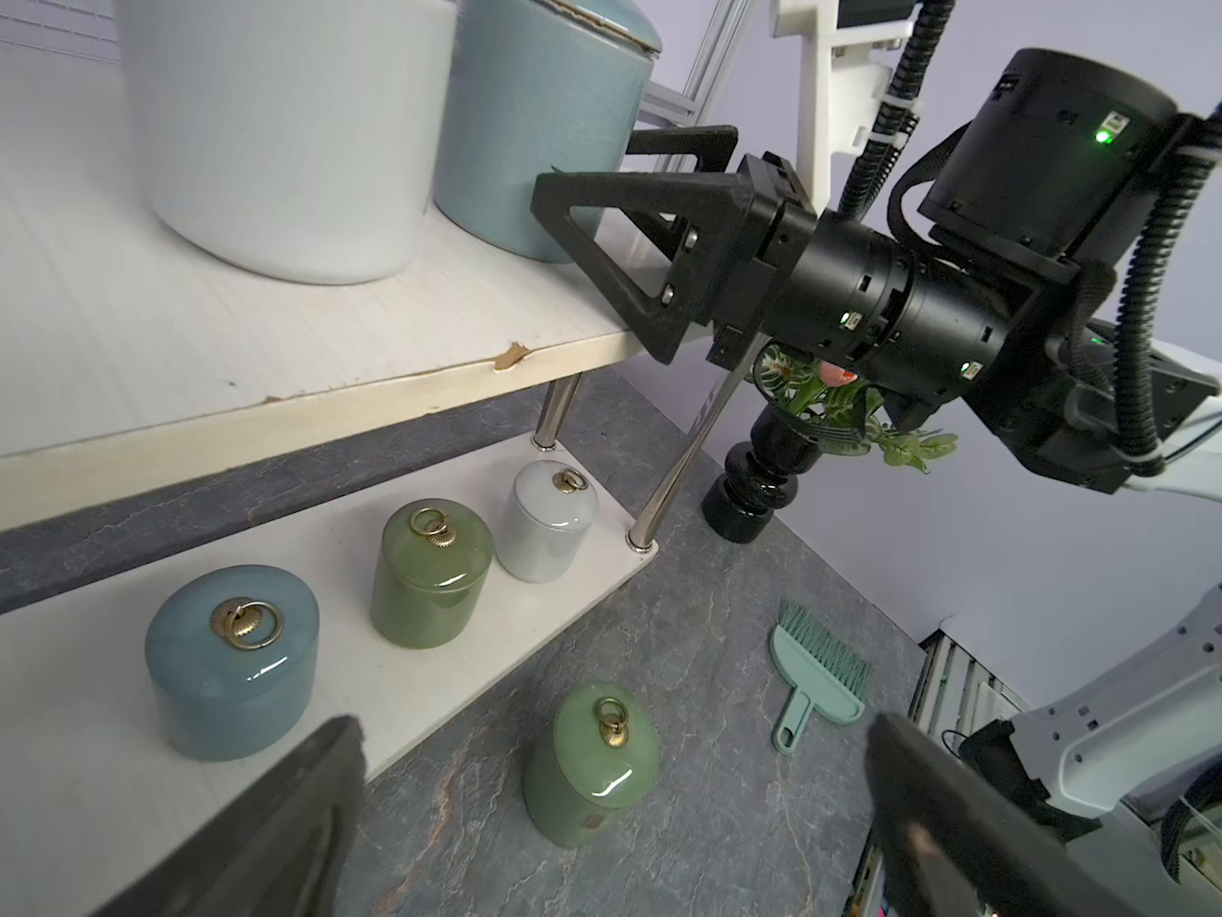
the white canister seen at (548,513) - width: 6.9 centimetres
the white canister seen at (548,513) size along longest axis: 9.9 centimetres
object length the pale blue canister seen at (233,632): 9.8 centimetres
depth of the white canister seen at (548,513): 40.9 centimetres
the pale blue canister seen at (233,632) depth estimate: 25.8 centimetres
